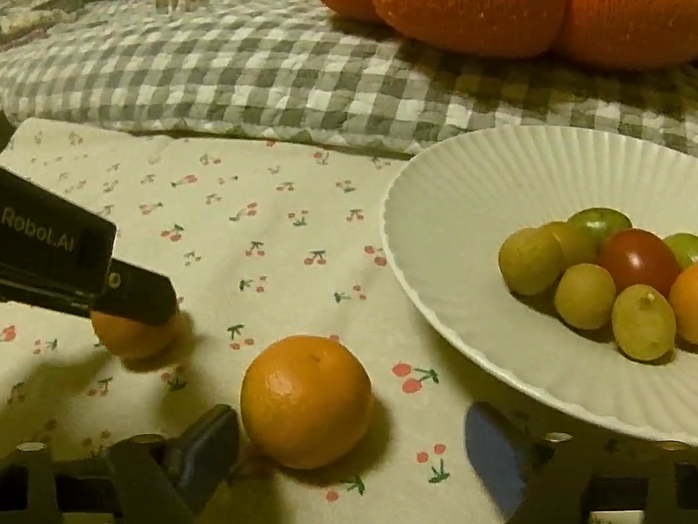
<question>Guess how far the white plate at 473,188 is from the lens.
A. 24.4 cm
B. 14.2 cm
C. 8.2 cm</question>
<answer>A</answer>
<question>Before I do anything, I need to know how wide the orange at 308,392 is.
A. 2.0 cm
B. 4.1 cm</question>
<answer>B</answer>
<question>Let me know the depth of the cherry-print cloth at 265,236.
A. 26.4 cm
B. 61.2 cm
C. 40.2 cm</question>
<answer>A</answer>
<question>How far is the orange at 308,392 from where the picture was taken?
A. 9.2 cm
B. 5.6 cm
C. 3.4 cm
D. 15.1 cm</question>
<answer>D</answer>
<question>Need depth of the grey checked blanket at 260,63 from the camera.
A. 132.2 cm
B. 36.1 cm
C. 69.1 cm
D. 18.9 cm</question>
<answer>B</answer>
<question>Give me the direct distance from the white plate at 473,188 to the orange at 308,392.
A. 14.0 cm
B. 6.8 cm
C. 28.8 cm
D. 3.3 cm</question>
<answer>A</answer>
